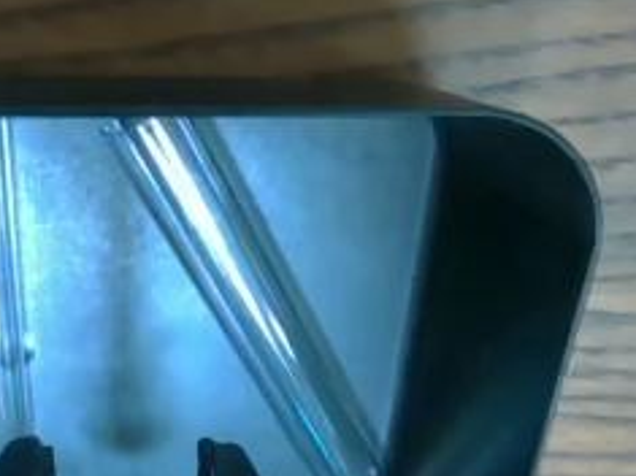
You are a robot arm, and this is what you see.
[request] From the camera's point of view, is the spot at pixel <139, 128> or the spot at pixel <315, 339> farther away?
[reply] the spot at pixel <315, 339>
[request] Seen from the camera, which is farther off, the spot at pixel <274, 453> or the spot at pixel <266, 198>?
[reply] the spot at pixel <274, 453>
[request] How much distance separates the camera from the spot at pixel <366, 198>? No need to be exact.
[reply] Roughly 0.18 m.
[request] If you stretched a string from the spot at pixel <139, 128> straight to the spot at pixel <315, 339>, how long would it be? No need to be exact.
[reply] approx 0.06 m
[request] Compute the norm of the vector from the spot at pixel <266, 198> to the spot at pixel <274, 453>. No need to be exact.
[reply] Best guess: 0.06 m.
[request] Estimate the distance between the camera and the spot at pixel <318, 185>. No need to be exact.
[reply] Estimated at 0.17 m.
